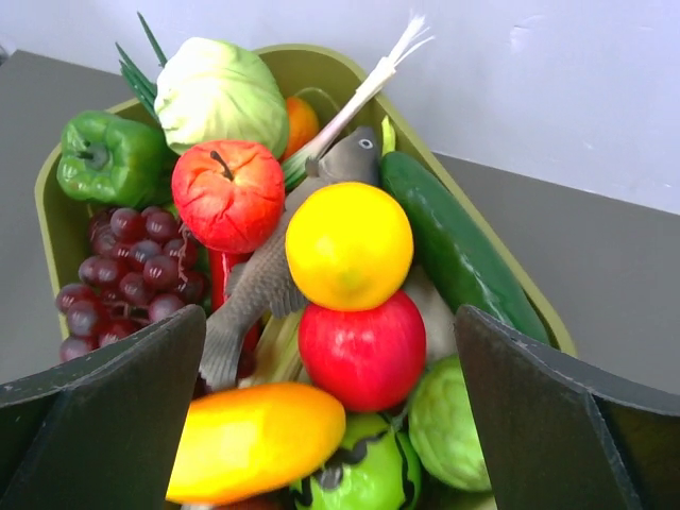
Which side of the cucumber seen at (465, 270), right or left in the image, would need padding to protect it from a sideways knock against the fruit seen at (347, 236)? Left
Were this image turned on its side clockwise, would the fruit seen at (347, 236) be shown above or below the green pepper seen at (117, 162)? Below
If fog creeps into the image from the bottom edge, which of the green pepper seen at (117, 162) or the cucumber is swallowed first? The cucumber
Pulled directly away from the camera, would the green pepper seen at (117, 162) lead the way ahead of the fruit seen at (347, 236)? Yes
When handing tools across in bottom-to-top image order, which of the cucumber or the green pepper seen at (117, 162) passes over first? The cucumber
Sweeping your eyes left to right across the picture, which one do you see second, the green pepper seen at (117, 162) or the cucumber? The cucumber
